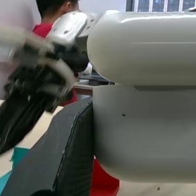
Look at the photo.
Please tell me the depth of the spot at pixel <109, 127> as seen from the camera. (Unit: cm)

8.9 cm

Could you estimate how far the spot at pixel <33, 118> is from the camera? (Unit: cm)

30.1 cm

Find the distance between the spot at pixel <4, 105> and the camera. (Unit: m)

0.299 m

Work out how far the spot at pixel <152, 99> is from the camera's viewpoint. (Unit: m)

0.084 m

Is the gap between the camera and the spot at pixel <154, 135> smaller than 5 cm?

no

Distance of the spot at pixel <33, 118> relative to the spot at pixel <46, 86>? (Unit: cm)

3.6 cm

